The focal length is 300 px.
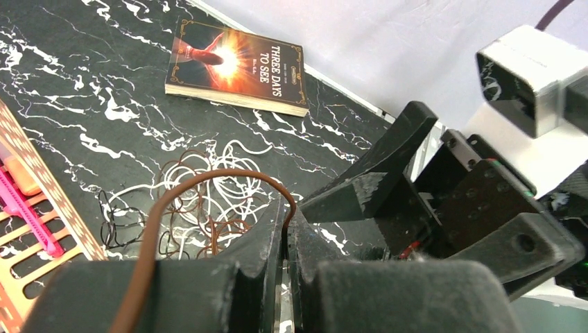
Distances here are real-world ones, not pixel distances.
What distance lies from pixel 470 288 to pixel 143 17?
546mm

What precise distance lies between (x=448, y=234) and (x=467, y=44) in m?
0.371

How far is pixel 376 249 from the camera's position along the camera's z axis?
1.416ft

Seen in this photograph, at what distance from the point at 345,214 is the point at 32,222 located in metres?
0.301

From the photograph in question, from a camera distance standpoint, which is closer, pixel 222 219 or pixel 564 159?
pixel 564 159

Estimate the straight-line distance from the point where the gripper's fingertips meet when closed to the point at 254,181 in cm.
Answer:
26.4

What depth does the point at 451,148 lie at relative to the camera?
187 millimetres

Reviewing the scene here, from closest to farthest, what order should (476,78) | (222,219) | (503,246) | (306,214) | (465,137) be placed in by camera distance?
(503,246) < (465,137) < (306,214) < (222,219) < (476,78)

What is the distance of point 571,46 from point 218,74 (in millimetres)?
396

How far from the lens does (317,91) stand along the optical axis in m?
0.513

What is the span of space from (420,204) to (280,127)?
0.292 m

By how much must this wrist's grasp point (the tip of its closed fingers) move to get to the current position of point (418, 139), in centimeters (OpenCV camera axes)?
(8.6, -3.7, 4.4)

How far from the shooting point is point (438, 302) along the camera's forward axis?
31 mm

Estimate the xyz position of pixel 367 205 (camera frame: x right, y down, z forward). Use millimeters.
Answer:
(60, 27, 229)

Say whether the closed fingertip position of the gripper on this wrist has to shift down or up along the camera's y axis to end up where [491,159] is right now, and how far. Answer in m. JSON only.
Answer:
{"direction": "up", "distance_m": 0.023}

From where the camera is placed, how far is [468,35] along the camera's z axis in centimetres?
41.8

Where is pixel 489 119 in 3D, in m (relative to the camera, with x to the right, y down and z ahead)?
(0.116, -0.029, 0.170)

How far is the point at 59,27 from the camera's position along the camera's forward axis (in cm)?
40.5

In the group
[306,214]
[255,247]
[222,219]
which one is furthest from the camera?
[222,219]

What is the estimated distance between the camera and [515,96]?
142mm

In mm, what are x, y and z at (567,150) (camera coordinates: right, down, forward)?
(133, -9, 141)

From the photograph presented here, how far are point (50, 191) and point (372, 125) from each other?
45.3 cm

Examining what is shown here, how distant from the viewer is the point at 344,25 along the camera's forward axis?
18.70 inches

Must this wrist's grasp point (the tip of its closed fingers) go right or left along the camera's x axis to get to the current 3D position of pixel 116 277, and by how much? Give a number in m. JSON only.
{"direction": "left", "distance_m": 0.017}

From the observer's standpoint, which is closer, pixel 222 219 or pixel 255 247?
pixel 255 247

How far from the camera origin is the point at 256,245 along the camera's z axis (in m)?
0.089

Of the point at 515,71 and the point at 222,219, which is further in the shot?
the point at 222,219
